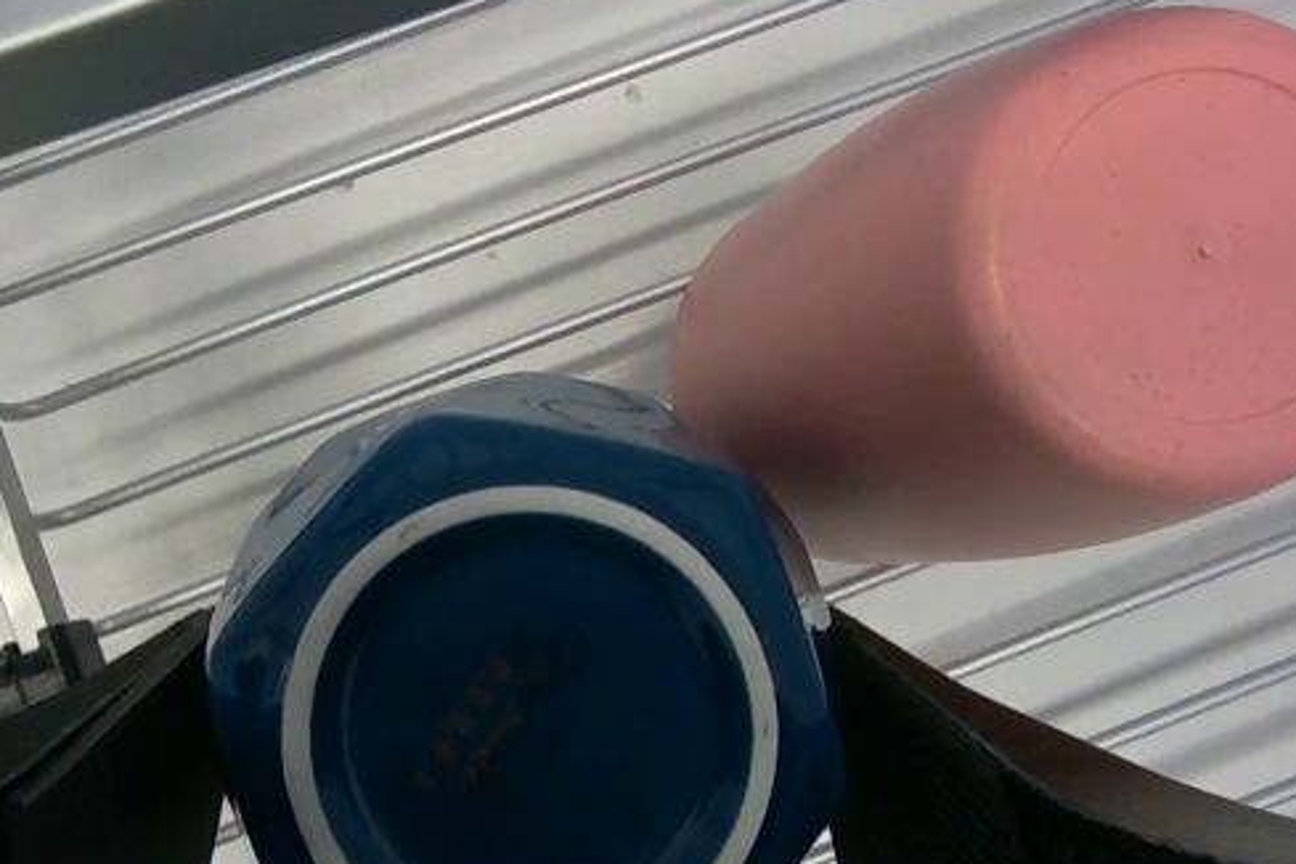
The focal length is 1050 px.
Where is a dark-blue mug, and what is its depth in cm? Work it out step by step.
Position in the image: (520, 754)
Opposite edges: (228, 783), (814, 648)
Size in the image = √((814 − 228)² + (783 − 648)²) = 601 px
Real size ≈ 5.8 cm
Depth = focal length × real size ÷ size in the image = 1050 × 5.8 ÷ 601 = 10.1 cm
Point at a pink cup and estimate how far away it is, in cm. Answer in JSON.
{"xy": [1066, 292], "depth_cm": 10.6}
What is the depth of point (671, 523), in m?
0.098
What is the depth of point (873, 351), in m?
0.124
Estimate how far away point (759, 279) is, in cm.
16.0
